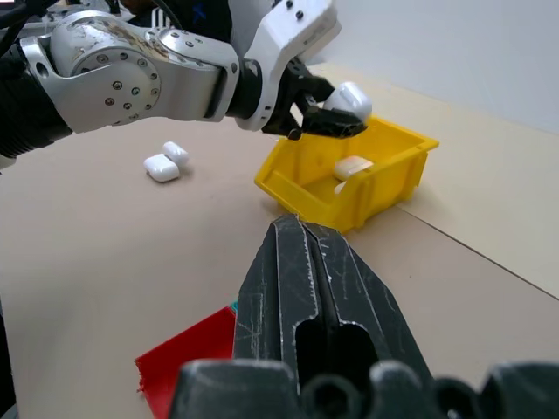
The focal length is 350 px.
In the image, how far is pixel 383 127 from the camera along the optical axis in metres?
0.434

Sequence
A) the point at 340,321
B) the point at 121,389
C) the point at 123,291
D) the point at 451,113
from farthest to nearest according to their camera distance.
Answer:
the point at 451,113, the point at 123,291, the point at 121,389, the point at 340,321

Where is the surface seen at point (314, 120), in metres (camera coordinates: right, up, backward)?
(0.034, 0.080, -0.315)

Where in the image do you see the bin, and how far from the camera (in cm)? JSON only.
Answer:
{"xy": [383, 179], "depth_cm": 35.6}

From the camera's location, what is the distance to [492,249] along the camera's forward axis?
14.02 inches

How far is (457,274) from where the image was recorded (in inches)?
12.89

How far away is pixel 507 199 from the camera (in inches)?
16.85

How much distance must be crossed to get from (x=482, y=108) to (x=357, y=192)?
48.3cm

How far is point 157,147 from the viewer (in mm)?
538

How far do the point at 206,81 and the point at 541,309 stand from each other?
0.336 m

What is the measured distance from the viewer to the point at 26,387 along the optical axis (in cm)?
23.7

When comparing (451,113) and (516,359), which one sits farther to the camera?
(451,113)

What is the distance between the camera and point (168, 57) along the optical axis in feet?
0.786

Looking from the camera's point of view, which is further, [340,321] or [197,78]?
[197,78]

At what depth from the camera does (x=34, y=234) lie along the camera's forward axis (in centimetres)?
36.8

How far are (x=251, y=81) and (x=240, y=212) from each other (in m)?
0.158

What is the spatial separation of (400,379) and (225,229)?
0.329 meters

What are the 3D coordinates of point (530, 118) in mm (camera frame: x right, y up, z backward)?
(440, 158, -598)
